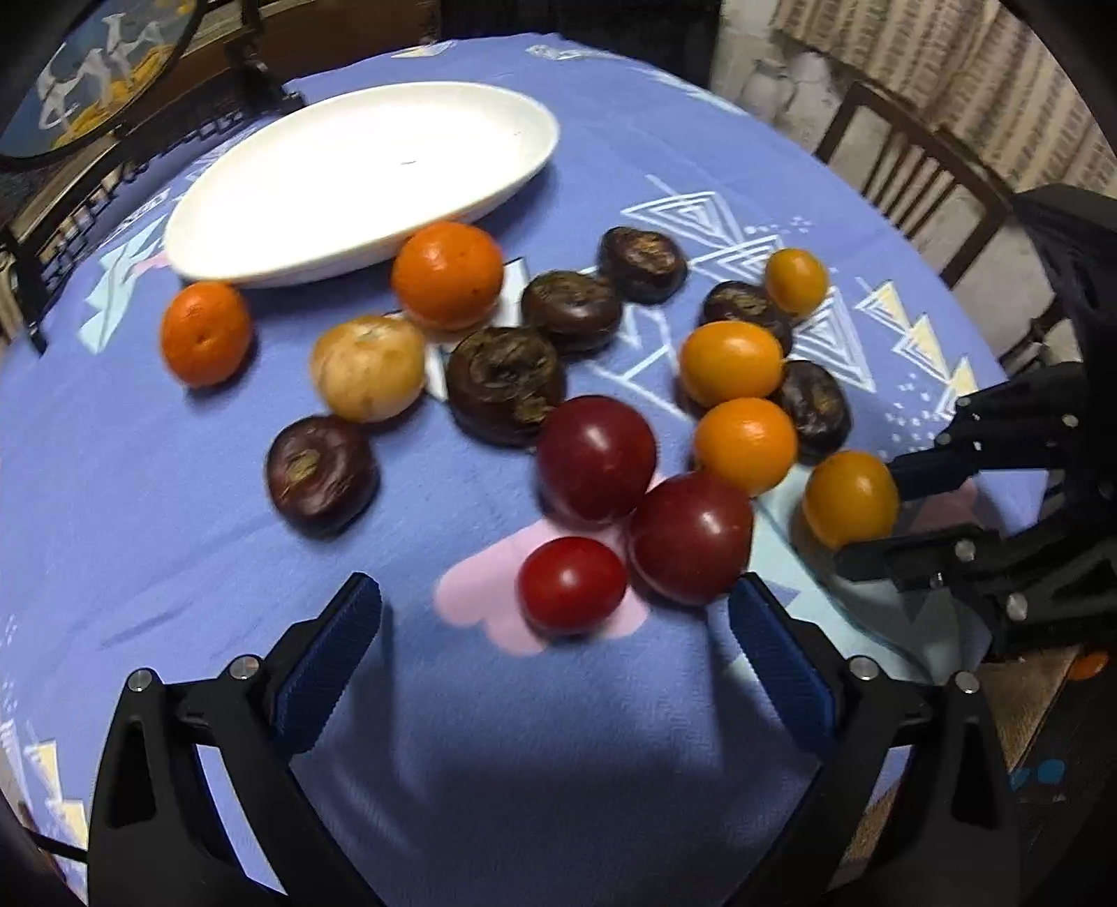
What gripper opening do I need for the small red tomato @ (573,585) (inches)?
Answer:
My estimate is 1.2 inches.
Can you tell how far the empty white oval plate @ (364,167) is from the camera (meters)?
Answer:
0.218 meters.
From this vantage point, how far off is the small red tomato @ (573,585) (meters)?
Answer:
Maybe 0.109 meters.
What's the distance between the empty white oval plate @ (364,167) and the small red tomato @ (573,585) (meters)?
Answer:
It comes to 0.285 meters.
